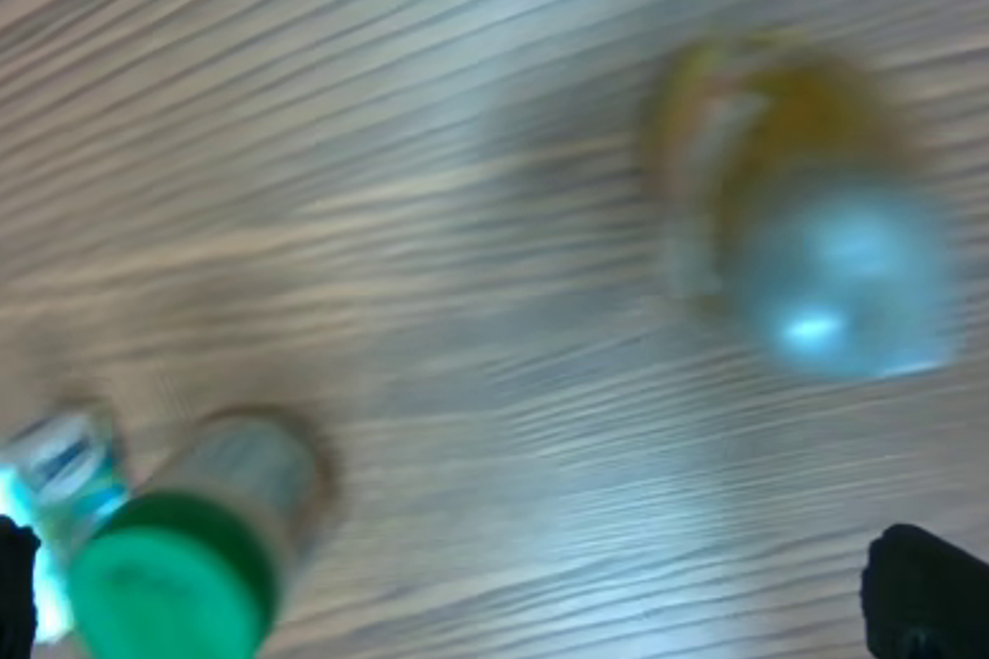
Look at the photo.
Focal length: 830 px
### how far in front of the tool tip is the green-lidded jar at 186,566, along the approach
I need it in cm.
11.7

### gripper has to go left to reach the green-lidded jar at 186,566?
yes

